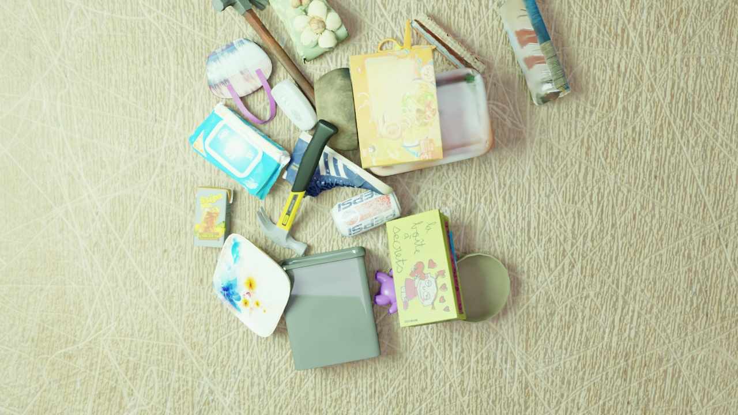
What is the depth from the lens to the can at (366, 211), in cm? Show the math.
Opposite edges: (335, 224), (397, 198)
Real size across the view ≈ 14.2 cm
Apparent size = √((397 - 335)² + (224 - 198)²) = 67 px
Focal length ≈ 530 px
Depth = focal length × real size / apparent size = 530 × 14.2 / 67 = 112.3 cm
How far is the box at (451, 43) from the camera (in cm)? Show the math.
Opposite edges: (415, 18), (480, 72)
Real size across the view ≈ 17.9 cm
Apparent size = √((480 - 415)² + (72 - 18)²) = 85 px
Depth = focal length × real size / apparent size = 530 × 17.9 / 85 = 111.6 cm
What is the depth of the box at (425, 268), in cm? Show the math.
Opposite edges: (416, 213), (432, 322)
Real size across the view ≈ 22.4 cm
Apparent size = √((432 - 416)² + (322 - 213)²) = 110 px
Depth = focal length × real size / apparent size = 530 × 22.4 / 110 = 107.9 cm
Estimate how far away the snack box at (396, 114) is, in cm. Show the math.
Opposite edges: (387, 50), (401, 164)
Real size across the view ≈ 20.5 cm
Apparent size = √((401 - 387)² + (164 - 50)²) = 115 px
Depth = focal length × real size / apparent size = 530 × 20.5 / 115 = 94.5 cm
